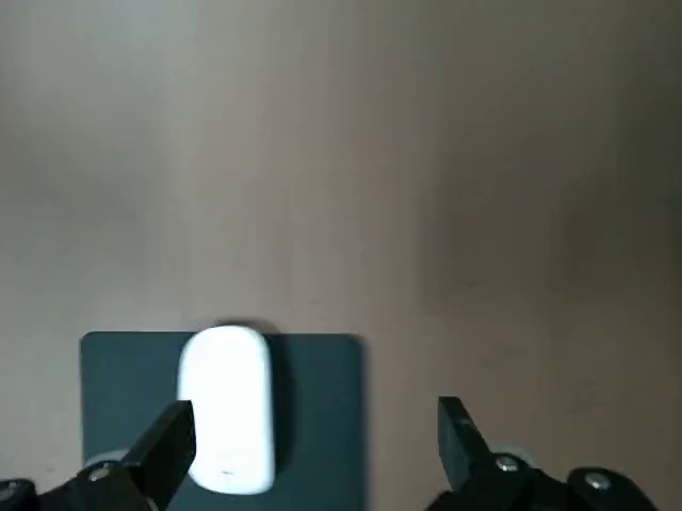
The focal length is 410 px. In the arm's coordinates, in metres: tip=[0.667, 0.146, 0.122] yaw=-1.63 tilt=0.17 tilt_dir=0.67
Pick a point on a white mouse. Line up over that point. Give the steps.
White mouse: at (224, 373)
Going straight down, the gripper lands at: (350, 341)
Offset right in the picture ≈ -0.081 m
Offset up in the picture ≈ -0.020 m
Picture right, in the arm's axes = (cos(yaw), sin(yaw)) = (cos(-1.63), sin(-1.63)) = (-0.059, -0.998)
Picture up, in the arm's axes = (-sin(yaw), cos(yaw)) = (0.998, -0.059)
Move = offset right × picture right + offset up × picture up = -0.081 × (-0.059, -0.998) + (-0.020) × (0.998, -0.059) = (-0.015, 0.082) m
Target = tip + move = (0.667, 0.146) + (-0.015, 0.082) = (0.652, 0.228) m
Length of the move = √((-0.015)² + 0.082²) = 0.083 m
Already lined up (within 0.02 m)? 0.083 ≥ 0.02, so no
